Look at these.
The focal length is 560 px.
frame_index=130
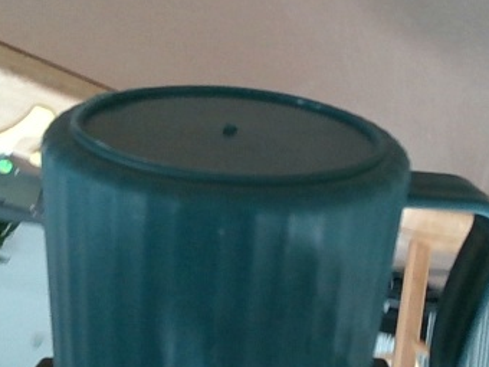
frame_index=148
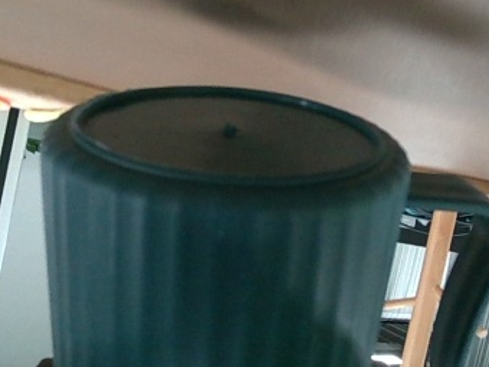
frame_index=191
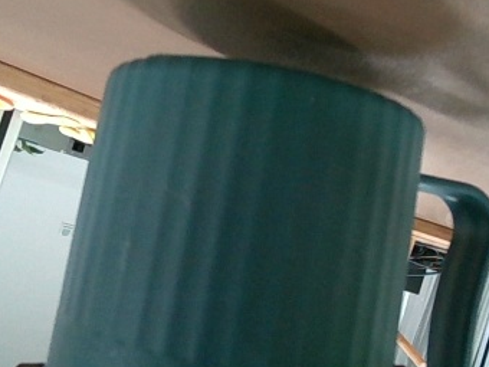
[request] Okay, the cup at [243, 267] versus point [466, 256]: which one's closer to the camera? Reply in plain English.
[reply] I'd say the cup at [243, 267].
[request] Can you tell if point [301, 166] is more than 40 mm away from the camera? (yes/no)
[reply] yes
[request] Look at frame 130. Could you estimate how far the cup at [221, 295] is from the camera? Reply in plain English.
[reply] I'd estimate 92 mm.
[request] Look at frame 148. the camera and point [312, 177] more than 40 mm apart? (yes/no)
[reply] yes
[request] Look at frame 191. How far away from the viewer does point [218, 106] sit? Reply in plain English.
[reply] Roughly 103 mm from the viewpoint.
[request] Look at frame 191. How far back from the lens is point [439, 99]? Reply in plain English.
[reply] I'd estimate 139 mm.
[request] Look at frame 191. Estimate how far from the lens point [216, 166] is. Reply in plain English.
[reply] Somewhere near 102 mm.
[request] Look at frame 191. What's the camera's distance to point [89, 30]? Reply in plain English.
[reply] It's about 195 mm away.
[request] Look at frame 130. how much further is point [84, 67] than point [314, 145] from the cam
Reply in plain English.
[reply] Just about 229 mm.
